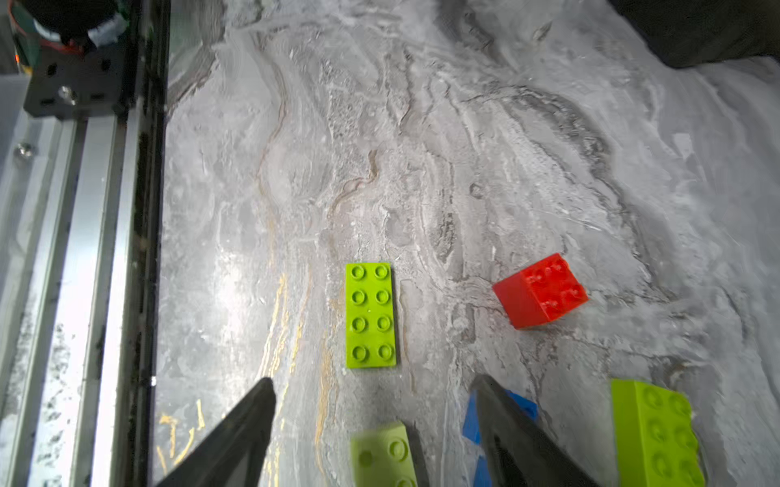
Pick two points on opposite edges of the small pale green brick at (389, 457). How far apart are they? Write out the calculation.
True size ≈ 3.2 cm
Edge pixels: (352, 465), (411, 453)
Apparent size = √((411 - 352)² + (465 - 453)²) = 60 px
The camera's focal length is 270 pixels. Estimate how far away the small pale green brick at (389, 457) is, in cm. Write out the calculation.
Distance from the camera = focal length · true size / apparent size = 270 · 3.2 / 60 = 14.4 cm
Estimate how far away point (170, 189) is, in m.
0.215
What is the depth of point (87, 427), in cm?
15.4
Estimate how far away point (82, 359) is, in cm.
16.6
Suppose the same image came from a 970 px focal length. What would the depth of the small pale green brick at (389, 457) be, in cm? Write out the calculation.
Distance from the camera = focal length · true size / apparent size = 970 · 3.2 / 60 = 51.7 cm
